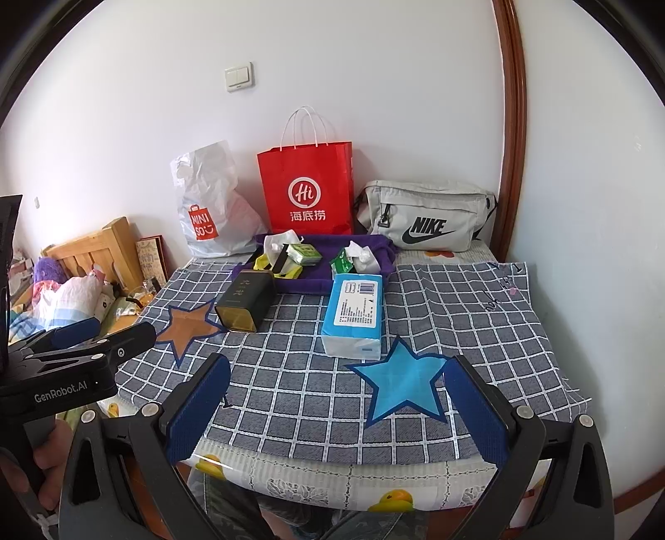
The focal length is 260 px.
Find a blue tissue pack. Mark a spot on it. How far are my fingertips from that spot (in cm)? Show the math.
Where the fingertips would meet: pixel (339, 353), depth ≈ 12.9 cm
Blue tissue pack: pixel (352, 323), depth ≈ 38.6 cm
Ahead = object depth − fingertip depth = 38.6 − 12.9 = 25.7 cm
Right of the fingertips ≈ 2.1 cm
Down from the fingertips ≈ 2.5 cm
Total distance = √(ahead² + right² + down²) = √(25.7² + 2.1² + 2.5²) = 25.9 cm
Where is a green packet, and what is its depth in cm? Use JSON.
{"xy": [340, 265], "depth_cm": 57.1}
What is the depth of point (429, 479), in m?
0.231
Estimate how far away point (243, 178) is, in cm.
72.9
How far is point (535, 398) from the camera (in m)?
0.277
